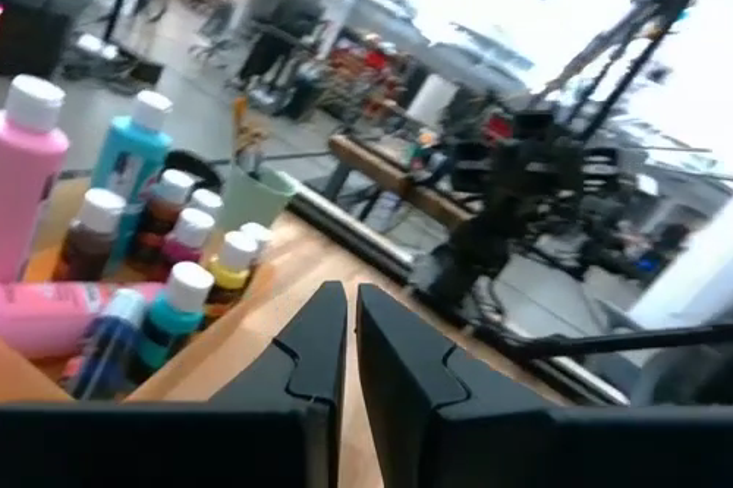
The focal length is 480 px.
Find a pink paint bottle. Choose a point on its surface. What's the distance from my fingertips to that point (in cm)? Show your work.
Where the fingertips would meet: pixel (349, 311), depth ≈ 11.0 cm
Pink paint bottle: pixel (182, 246), depth ≈ 39.3 cm
Ahead = object depth - fingertip depth = 39.3 - 11.0 = 28.3 cm
Right of the fingertips ≈ -11.1 cm
Down from the fingertips ≈ -0.4 cm
Total distance = √(ahead² + right² + down²) = √(28.3² + (-11.1)² + (-0.4)²) = 30.4 cm
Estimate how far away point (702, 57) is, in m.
3.307
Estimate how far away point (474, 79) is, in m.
3.652
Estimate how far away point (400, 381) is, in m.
0.068
